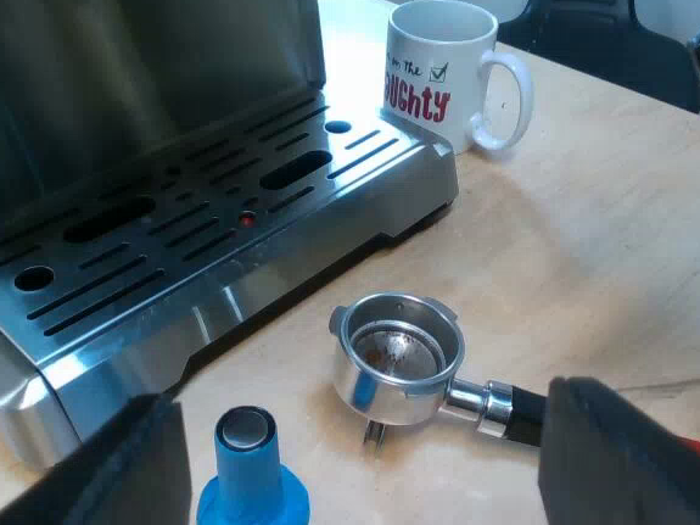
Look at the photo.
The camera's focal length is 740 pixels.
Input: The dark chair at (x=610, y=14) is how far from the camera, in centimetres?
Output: about 114.3 centimetres
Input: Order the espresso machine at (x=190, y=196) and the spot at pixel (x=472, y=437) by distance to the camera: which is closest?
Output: the spot at pixel (x=472, y=437)
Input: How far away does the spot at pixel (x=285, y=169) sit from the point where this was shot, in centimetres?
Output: about 46.9 centimetres
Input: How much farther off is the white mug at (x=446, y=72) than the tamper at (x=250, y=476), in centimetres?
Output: about 24.1 centimetres
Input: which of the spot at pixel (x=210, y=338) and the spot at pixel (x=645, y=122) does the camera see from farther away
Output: the spot at pixel (x=645, y=122)
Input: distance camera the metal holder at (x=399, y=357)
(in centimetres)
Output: about 36.1 centimetres
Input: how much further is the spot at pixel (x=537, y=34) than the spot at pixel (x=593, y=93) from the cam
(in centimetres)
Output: about 47.1 centimetres
